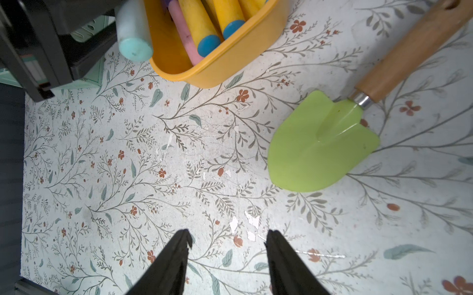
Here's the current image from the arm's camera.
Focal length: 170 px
The end effector points straight at the green shovel located at <320, 145> after shifting 9.0 cm to the right and 1.2 cm up.
The green shovel located at <320, 145> sits 16.6 cm from the camera.
